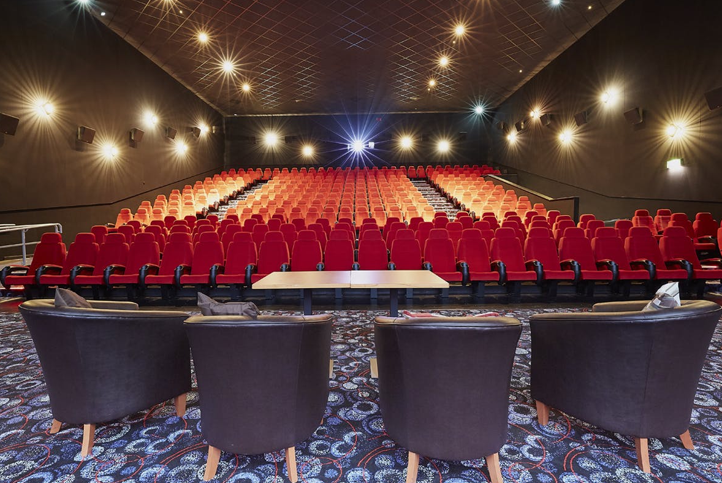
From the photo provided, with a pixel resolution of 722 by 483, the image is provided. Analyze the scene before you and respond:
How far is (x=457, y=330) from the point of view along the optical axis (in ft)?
4.10

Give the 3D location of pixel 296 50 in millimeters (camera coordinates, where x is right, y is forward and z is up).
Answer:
(-1491, 8761, 4441)

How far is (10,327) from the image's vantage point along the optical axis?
10.5 feet

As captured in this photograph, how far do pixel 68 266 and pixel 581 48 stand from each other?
1028cm

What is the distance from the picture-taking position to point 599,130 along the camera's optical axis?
26.6 feet

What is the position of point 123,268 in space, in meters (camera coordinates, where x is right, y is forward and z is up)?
(-2.65, 4.17, -0.30)

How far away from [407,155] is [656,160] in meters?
8.80

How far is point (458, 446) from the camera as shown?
135cm

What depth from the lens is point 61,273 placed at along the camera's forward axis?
13.5 feet

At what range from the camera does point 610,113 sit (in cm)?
775

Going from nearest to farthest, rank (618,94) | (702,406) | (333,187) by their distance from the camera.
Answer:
1. (702,406)
2. (618,94)
3. (333,187)

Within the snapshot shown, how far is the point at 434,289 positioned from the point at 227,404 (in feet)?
11.6

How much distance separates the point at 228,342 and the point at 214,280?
2.84 metres

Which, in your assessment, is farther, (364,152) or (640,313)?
(364,152)

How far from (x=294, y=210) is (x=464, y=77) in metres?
6.93

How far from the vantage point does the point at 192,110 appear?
1124cm

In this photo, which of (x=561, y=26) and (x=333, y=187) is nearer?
(x=561, y=26)

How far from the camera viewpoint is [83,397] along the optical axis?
152 centimetres

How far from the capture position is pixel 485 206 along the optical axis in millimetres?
7559

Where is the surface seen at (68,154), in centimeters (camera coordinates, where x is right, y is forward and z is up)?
(-525, 665, 155)

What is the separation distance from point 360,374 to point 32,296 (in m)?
4.09

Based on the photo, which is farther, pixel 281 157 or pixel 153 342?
pixel 281 157

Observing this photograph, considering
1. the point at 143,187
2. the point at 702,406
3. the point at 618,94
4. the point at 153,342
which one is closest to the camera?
the point at 153,342
